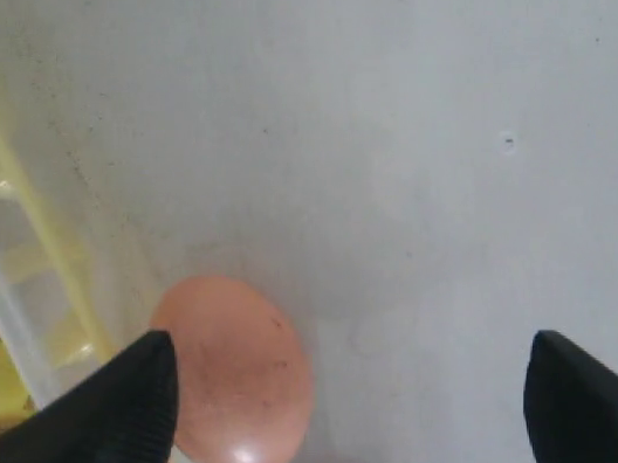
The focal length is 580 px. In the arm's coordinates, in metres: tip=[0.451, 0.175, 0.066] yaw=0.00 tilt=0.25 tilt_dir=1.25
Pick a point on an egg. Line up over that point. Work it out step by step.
Egg: at (240, 382)
Going straight down, the gripper lands at: (338, 296)
Gap right in the picture ≈ -0.026 m
Gap up in the picture ≈ -0.010 m
Picture right, in the arm's axes = (cos(yaw), sin(yaw)) = (cos(0.00), sin(0.00)) = (1.000, 0.000)
Picture up, in the arm's axes = (-sin(yaw), cos(yaw)) = (0.000, 1.000)
Move = gap right × picture right + gap up × picture up = -0.026 × (1.000, 0.000) + (-0.010) × (0.000, 1.000) = (-0.026, -0.010) m
Goal = tip + move = (0.451, 0.175) + (-0.026, -0.010) = (0.425, 0.165) m
Length of the move = √((-0.026)² + (-0.010)²) = 0.028 m
Lined up before the move (within 0.02 m)? 0.028 ≥ 0.02, so no
